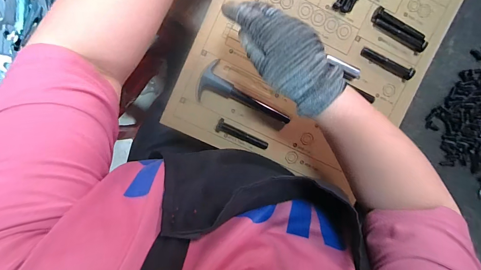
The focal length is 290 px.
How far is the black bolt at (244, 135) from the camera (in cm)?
39.5
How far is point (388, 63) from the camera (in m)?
0.38
